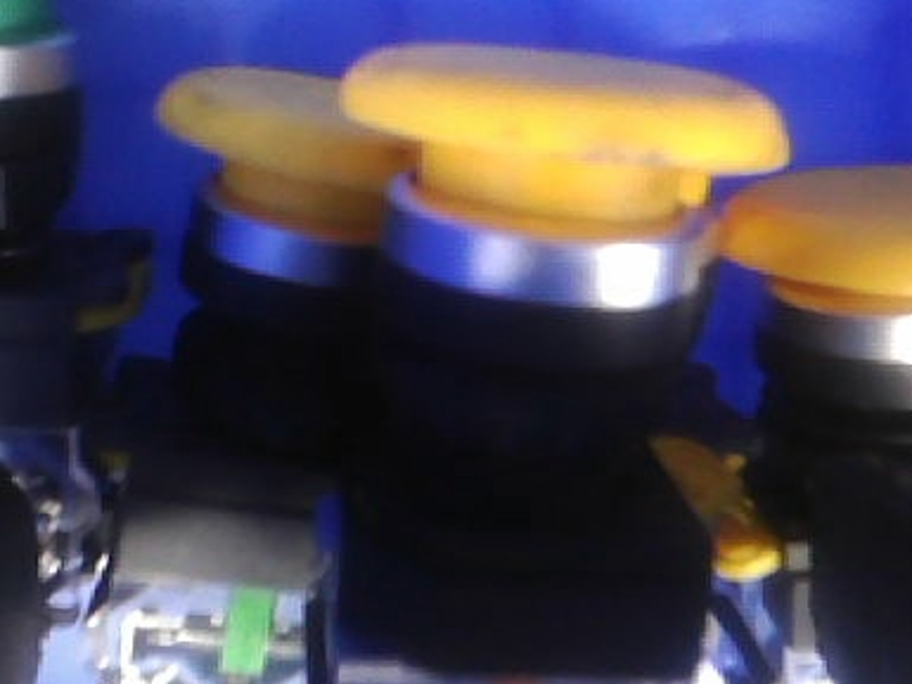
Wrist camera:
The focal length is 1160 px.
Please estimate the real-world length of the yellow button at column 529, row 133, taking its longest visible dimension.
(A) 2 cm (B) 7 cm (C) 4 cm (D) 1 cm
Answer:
C
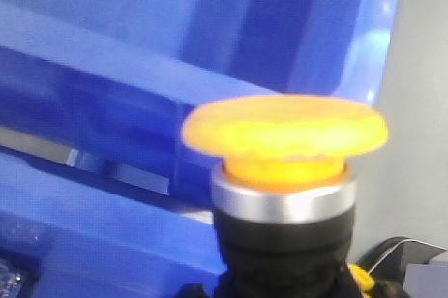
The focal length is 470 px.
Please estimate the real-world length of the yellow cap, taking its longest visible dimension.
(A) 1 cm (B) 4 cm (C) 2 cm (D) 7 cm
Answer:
B
